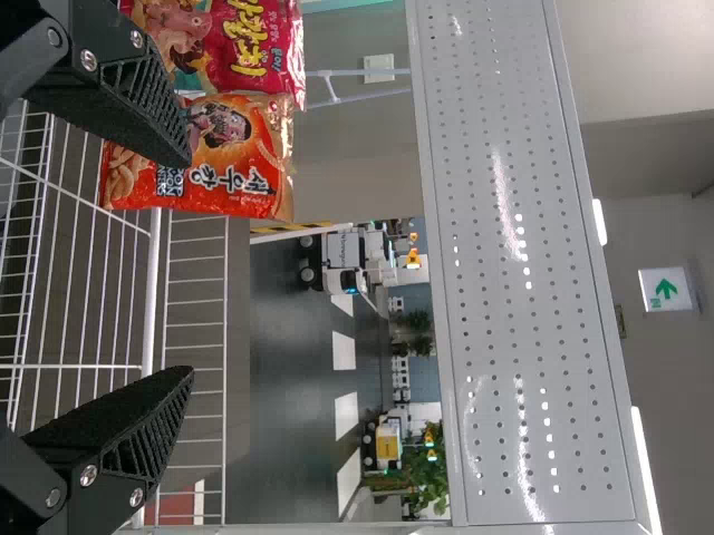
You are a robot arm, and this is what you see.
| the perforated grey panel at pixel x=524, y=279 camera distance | 0.49 m. |
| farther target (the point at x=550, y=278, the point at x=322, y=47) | The point at x=322, y=47. |
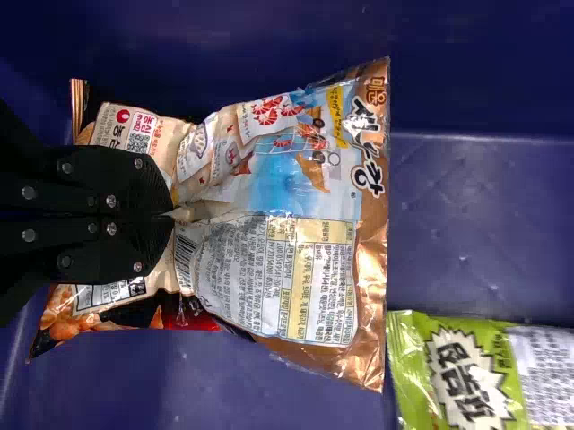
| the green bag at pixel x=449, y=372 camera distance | 0.19 m. |
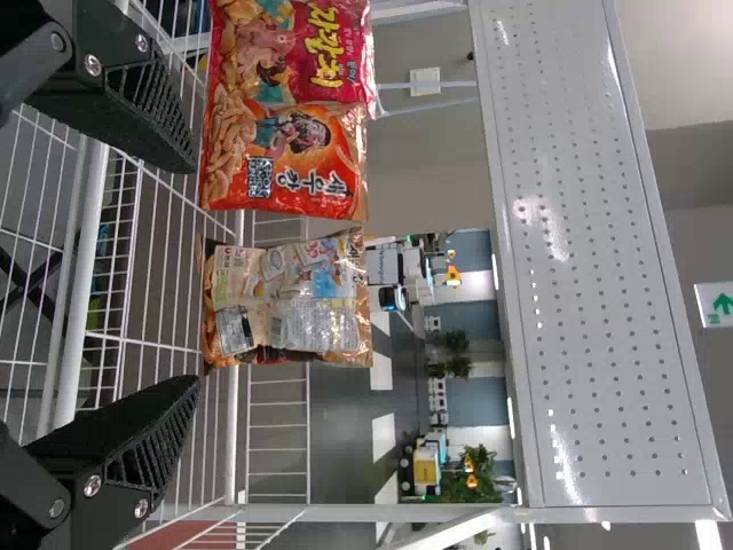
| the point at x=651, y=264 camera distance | 0.52 m. |
